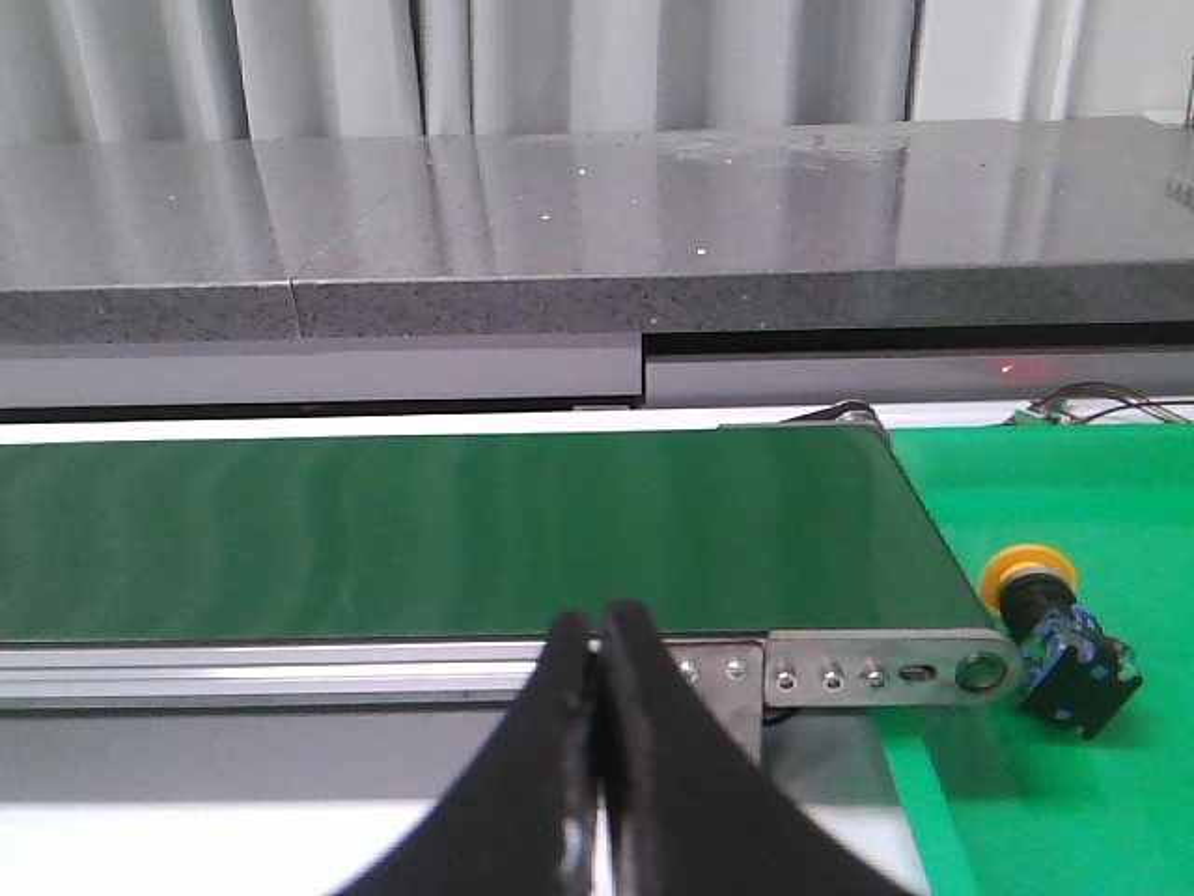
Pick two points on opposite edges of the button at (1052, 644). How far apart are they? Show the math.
Actual span: about 8.2 cm
Endpoints: (993, 558), (1107, 722)
Span in the image = sqrt((1107 - 993)^2 + (722 - 558)^2) = 200 px
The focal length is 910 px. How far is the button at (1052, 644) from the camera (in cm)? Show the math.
Depth = focal length * actual span / span in the image = 910 * 8.2 / 200 = 37.3 cm
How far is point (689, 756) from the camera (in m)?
0.08
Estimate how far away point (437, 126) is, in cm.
108.7
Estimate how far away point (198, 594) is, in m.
0.34
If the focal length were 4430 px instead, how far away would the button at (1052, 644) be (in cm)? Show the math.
Depth = focal length * actual span / span in the image = 4430 * 8.2 / 200 = 181.6 cm
